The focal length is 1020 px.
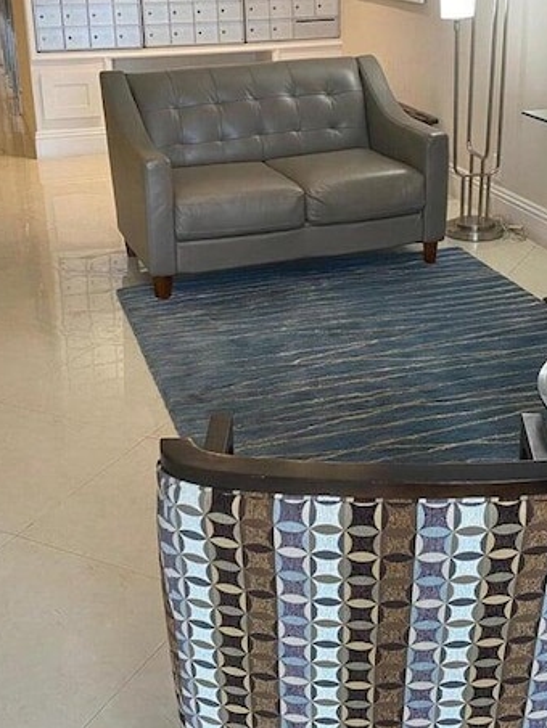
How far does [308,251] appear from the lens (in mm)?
4468

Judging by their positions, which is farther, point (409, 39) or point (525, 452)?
point (409, 39)

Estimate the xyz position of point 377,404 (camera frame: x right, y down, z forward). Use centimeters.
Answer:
(34, 13, 335)

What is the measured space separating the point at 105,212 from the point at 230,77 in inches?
46.1

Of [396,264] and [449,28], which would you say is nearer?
[396,264]

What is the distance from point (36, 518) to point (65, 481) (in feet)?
0.63

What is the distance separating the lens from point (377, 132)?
491cm

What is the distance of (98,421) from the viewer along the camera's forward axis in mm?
3323

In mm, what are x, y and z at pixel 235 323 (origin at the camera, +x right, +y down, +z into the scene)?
(-147, -161, 4034)

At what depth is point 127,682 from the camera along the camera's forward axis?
2.26 metres

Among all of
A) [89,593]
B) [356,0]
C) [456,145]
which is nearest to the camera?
[89,593]

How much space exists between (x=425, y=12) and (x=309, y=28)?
136 centimetres

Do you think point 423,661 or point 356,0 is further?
point 356,0

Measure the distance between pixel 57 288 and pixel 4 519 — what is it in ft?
6.08

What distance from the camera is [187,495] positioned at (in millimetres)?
1411

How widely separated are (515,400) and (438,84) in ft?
9.83

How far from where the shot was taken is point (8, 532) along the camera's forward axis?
277 centimetres

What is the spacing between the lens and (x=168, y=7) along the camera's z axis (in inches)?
265

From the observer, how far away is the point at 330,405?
3.35 meters

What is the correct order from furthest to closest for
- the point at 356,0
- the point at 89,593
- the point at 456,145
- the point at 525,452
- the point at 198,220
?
the point at 356,0
the point at 456,145
the point at 198,220
the point at 89,593
the point at 525,452

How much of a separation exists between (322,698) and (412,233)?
324 centimetres

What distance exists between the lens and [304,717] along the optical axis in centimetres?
162

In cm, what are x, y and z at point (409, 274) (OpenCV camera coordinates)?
(61, -40, 452)
